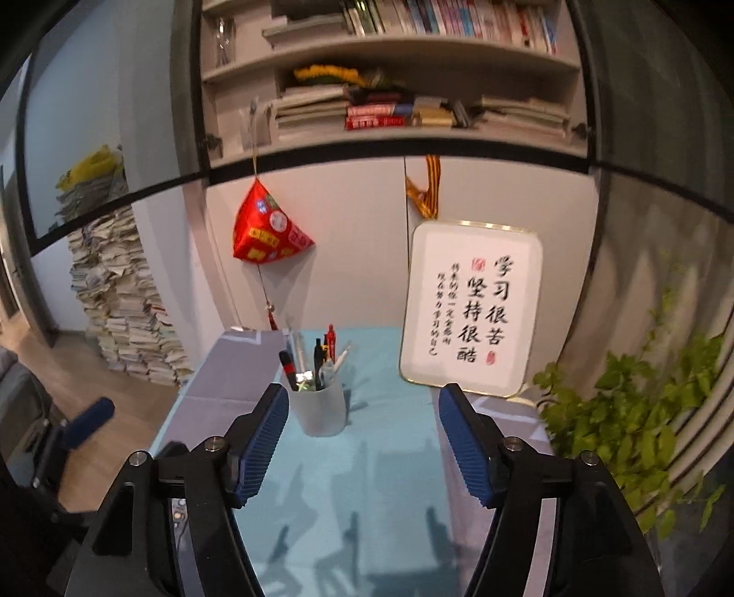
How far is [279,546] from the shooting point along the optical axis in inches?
8.66

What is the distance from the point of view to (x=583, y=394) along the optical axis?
27.91 inches

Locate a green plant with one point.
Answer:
[642,427]

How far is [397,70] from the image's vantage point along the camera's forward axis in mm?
625

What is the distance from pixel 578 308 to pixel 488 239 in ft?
2.235

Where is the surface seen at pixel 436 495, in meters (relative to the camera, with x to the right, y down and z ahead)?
(0.082, 0.208, 0.267)

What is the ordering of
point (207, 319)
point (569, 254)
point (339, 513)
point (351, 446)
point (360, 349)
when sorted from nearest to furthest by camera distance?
1. point (339, 513)
2. point (351, 446)
3. point (360, 349)
4. point (569, 254)
5. point (207, 319)

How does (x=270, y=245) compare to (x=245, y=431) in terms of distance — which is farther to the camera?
(x=270, y=245)

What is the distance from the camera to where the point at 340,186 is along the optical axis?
0.600m

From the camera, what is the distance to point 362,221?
0.642 metres

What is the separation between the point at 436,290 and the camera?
0.393m

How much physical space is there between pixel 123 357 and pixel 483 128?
1.857 m

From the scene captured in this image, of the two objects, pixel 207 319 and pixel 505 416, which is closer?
pixel 505 416

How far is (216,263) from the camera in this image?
0.726 m

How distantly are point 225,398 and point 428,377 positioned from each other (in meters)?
0.331

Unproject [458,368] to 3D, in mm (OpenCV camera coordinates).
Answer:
(136, 80, 393)

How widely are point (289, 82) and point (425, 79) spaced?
0.406 metres

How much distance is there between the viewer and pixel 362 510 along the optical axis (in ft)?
0.856
